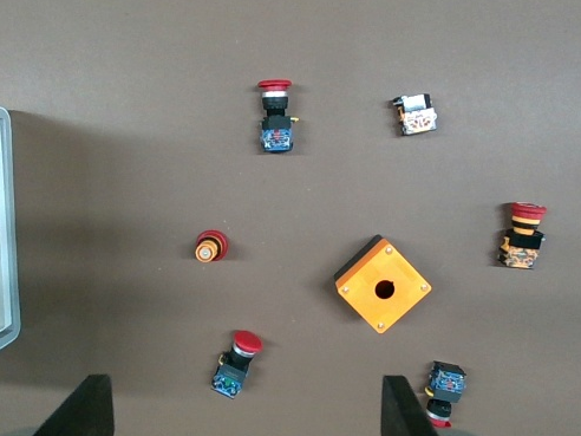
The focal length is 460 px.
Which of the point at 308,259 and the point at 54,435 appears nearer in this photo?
the point at 54,435

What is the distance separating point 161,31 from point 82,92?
0.384ft

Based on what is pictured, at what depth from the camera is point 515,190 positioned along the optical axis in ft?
1.79

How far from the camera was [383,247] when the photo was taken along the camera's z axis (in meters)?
0.50

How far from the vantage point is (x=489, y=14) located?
0.52 m

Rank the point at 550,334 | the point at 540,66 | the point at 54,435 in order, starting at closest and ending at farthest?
the point at 54,435
the point at 540,66
the point at 550,334

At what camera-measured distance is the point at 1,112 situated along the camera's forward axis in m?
0.52

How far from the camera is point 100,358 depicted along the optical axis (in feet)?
1.90

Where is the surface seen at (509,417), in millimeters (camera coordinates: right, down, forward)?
(285, 260, 585)

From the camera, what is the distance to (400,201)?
0.55 m

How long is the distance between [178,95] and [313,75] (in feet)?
0.52

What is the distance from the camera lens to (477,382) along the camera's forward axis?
1.899ft

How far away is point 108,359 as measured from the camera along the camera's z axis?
22.80 inches

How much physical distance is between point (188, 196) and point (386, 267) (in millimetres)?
246

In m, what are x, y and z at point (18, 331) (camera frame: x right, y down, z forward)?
(-0.345, 0.144, 0.567)

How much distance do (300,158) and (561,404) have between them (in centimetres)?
46.2

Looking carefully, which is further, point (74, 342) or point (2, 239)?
point (74, 342)

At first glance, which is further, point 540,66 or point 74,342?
point 74,342

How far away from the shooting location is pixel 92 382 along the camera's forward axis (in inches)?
5.24

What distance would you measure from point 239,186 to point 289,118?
0.329ft

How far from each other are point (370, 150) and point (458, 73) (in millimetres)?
131

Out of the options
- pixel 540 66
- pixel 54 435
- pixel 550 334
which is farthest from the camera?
pixel 550 334

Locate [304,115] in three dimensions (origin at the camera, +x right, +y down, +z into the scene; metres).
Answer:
(0.015, -0.119, 0.535)
